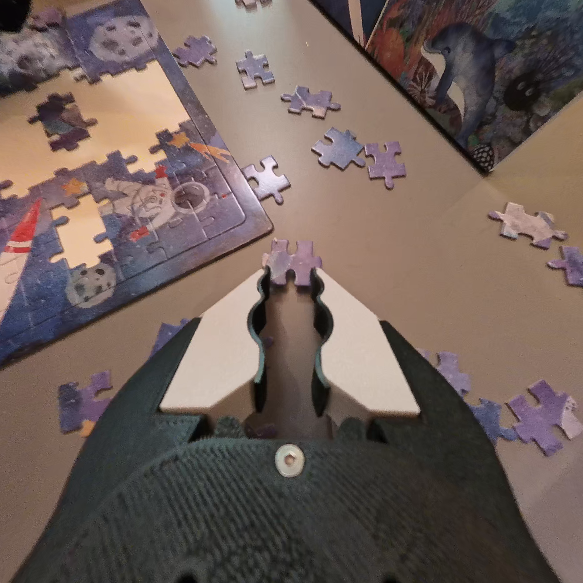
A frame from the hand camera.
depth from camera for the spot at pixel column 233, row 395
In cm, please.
Maybe 7 cm.
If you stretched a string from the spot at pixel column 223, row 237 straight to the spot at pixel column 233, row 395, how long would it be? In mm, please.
Close to 131 mm.
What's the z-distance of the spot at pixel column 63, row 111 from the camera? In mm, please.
Depth: 208 mm.
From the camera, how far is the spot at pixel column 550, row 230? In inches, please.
About 7 in from the camera.
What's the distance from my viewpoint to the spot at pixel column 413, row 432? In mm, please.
Close to 59 mm.
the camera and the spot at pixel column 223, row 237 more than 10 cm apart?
yes
